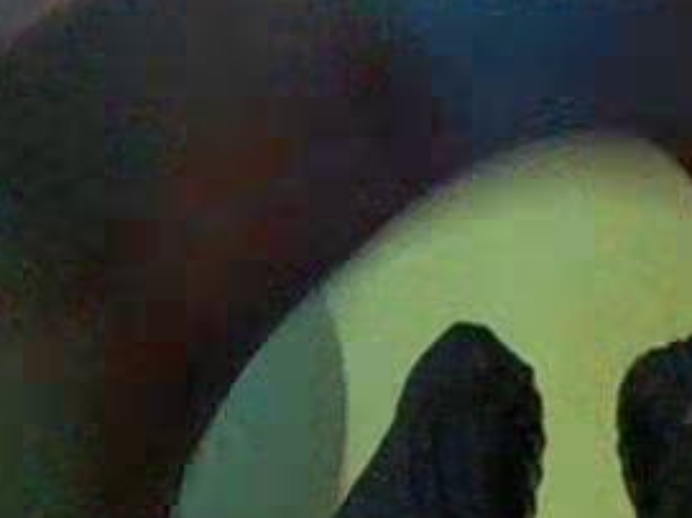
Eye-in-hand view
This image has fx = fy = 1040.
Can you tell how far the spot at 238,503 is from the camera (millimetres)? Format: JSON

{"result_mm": 268}

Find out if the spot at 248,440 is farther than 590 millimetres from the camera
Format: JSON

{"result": false}

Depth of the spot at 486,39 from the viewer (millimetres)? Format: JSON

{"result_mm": 336}

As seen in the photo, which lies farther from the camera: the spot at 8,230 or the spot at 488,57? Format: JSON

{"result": "spot at 488,57"}

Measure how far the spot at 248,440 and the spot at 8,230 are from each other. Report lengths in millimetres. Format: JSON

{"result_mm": 84}

